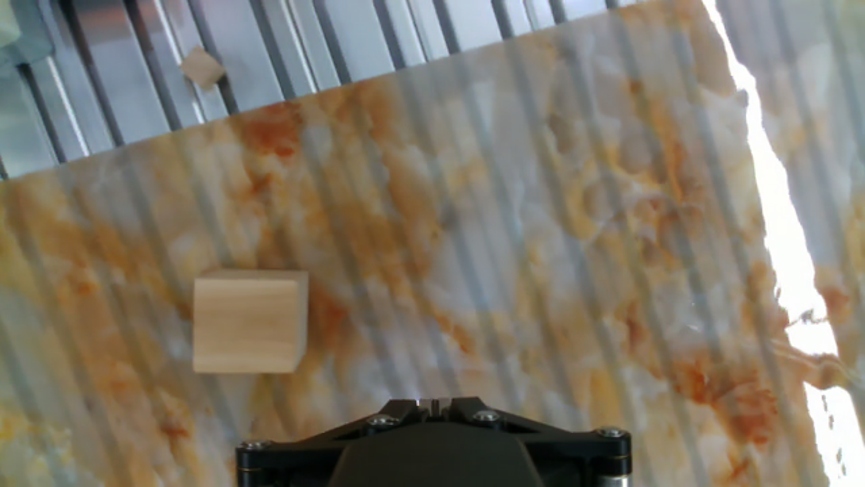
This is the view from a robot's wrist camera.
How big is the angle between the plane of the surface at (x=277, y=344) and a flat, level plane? 2°.
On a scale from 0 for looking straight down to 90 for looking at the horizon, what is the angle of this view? 6°.
